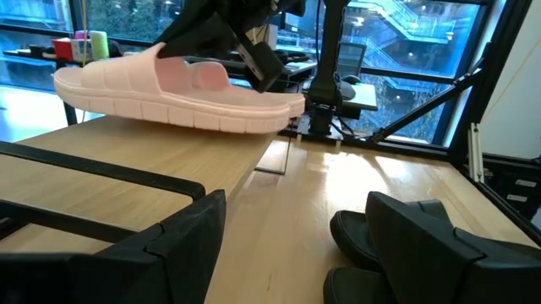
The camera sees the surface at (x=90, y=213) at a depth of 0.156 meters.
Of the surface at (x=401, y=55) and the surface at (x=252, y=253), the one sitting further away is the surface at (x=401, y=55).
Of the surface at (x=229, y=167) and the surface at (x=122, y=245), the more distant from the viewpoint is the surface at (x=229, y=167).
In this image, the depth of the surface at (x=297, y=153) is roughly 0.676 meters.
The direct distance between the surface at (x=297, y=153) and the surface at (x=252, y=253) works out to 0.371 meters.
Along the camera's viewing axis, the surface at (x=504, y=252) is 0.061 meters out.
The real-world distance between the surface at (x=90, y=213) and the surface at (x=401, y=55) is approximately 3.455 meters.
